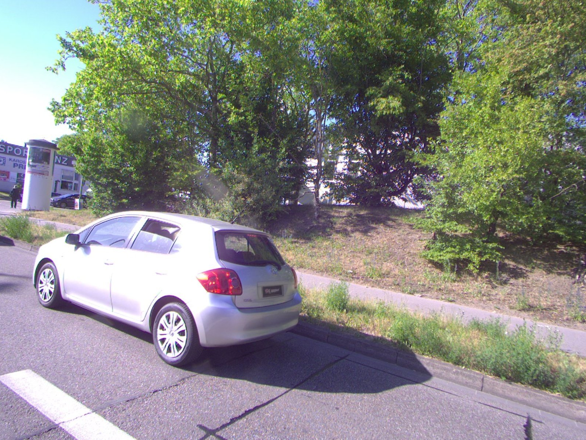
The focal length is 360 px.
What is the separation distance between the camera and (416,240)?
1187 cm

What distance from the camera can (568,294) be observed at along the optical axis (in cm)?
835

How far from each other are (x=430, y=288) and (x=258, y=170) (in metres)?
8.37

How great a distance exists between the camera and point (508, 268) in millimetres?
9692

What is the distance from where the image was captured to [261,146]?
49.0ft

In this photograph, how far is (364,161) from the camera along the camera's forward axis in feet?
52.9

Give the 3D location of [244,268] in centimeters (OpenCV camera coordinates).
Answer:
(-50, 48, 370)

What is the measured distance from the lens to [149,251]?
447 centimetres

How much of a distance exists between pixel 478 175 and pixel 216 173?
944 cm

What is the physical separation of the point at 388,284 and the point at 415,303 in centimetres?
161

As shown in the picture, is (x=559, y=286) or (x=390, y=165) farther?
(x=390, y=165)

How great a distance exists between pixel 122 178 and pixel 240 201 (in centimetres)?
727

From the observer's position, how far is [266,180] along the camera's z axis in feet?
47.6

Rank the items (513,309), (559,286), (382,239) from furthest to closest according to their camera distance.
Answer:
1. (382,239)
2. (559,286)
3. (513,309)

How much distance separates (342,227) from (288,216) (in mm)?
2655

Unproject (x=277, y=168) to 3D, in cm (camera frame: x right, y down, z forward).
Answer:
(-70, -215, 1569)

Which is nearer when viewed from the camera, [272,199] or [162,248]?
[162,248]

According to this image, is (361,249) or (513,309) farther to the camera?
(361,249)

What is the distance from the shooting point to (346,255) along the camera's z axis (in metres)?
11.4

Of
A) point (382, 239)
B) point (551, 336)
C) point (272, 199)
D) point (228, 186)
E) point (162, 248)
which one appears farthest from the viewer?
point (272, 199)

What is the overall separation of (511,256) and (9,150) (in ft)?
188

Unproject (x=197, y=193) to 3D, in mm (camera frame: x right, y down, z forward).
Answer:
(-3923, -1037, 14908)

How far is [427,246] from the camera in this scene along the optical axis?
10714mm
